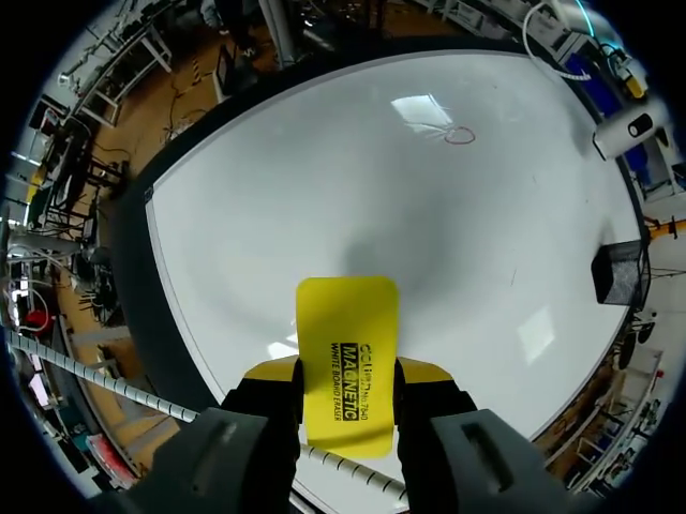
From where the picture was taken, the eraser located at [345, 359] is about 9.5 centimeters away.
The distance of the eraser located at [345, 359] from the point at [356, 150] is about 18.5 centimeters.
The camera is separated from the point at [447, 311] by 18.8 centimeters.
